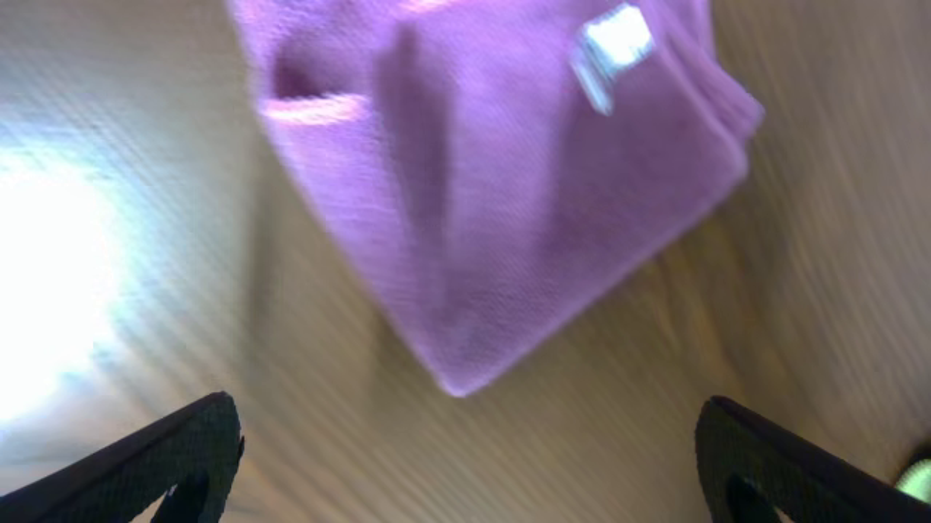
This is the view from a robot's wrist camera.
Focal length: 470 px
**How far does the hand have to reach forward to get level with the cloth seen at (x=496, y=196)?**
8.8 centimeters

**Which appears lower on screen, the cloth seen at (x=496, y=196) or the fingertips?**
The fingertips

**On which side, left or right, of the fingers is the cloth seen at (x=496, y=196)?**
Right

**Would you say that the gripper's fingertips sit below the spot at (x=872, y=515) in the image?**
No

